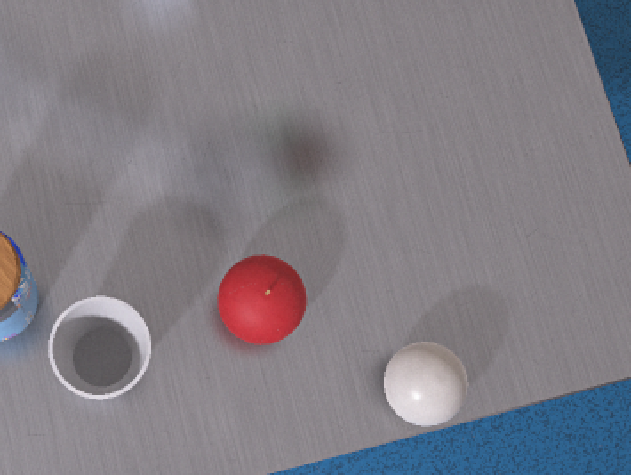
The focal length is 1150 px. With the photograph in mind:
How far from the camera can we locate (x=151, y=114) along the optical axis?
98.1 cm

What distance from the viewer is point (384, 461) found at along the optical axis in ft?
5.18

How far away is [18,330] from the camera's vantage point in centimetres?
90.6

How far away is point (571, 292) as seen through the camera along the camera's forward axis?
1.01 meters

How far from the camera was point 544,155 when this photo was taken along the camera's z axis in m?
1.03

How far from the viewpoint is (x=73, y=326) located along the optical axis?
89.0cm
